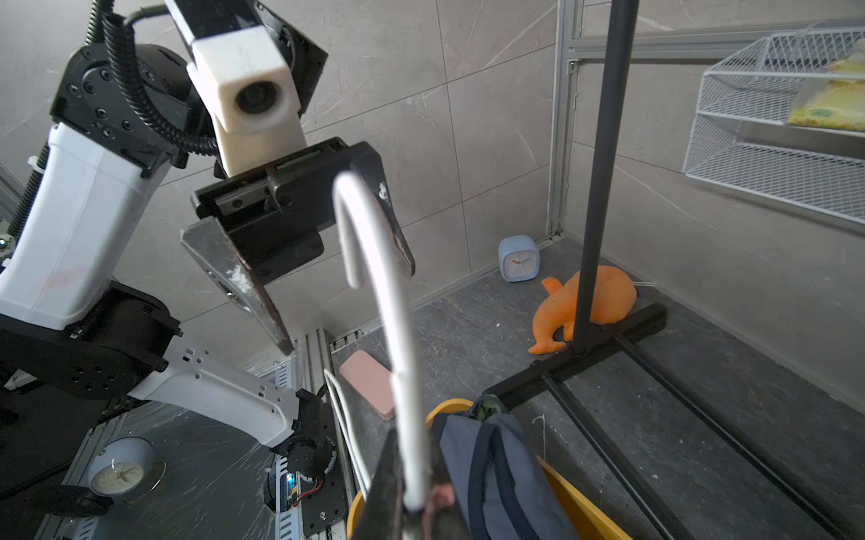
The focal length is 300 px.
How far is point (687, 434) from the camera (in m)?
0.447
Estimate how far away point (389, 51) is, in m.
0.547
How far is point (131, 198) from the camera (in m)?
0.237
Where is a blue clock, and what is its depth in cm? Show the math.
Location: (518, 250)
Edge pixels: (517, 236), (521, 280)
Span in the image = √((521 - 517)² + (280 - 236)²) = 44 px
Real span ≈ 10.3 cm
Depth = focal length · real span / span in the image = 300 · 10.3 / 44 = 70.2 cm
